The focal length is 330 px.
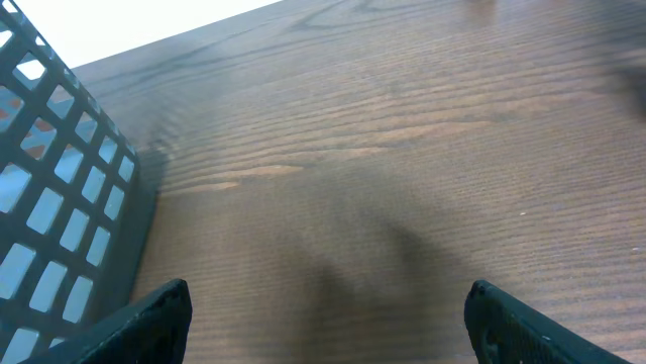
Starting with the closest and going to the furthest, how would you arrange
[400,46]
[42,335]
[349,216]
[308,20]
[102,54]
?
[42,335], [349,216], [400,46], [308,20], [102,54]

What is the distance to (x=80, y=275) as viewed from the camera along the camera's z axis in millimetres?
201

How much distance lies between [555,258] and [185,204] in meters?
0.28

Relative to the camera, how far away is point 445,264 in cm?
20.8

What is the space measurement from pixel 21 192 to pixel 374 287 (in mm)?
205

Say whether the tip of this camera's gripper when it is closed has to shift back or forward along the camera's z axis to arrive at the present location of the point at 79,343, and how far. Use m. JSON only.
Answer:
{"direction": "back", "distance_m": 0.033}

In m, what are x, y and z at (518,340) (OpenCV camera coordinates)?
(0.042, 0.034, 0.070)

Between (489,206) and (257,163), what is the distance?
0.19 metres

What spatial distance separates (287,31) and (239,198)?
0.26 meters

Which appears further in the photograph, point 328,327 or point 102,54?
point 102,54

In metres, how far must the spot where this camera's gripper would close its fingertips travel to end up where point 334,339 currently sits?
0.12

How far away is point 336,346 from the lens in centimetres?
19.6

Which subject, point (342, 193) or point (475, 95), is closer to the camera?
point (342, 193)

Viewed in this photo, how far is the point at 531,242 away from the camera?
203 mm

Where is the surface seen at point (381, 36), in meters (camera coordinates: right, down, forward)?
(0.065, -0.166, 0.372)

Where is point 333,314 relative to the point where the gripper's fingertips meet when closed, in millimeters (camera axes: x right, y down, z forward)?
(7, 50, 112)

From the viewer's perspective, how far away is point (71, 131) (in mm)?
212

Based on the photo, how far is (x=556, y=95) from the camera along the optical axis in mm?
264

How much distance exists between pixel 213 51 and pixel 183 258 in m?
0.31

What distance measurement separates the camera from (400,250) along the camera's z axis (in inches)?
8.69

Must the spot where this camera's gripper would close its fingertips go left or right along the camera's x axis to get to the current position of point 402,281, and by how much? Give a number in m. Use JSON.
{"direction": "right", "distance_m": 0.051}

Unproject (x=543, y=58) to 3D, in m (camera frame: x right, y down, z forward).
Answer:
(0.197, -0.112, 0.291)

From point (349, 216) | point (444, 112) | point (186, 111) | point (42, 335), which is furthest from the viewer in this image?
point (186, 111)

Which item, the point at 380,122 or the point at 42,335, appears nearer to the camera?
the point at 42,335

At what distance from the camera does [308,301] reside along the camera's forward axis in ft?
0.71

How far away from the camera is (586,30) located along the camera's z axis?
0.979 ft

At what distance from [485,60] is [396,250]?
0.690ft
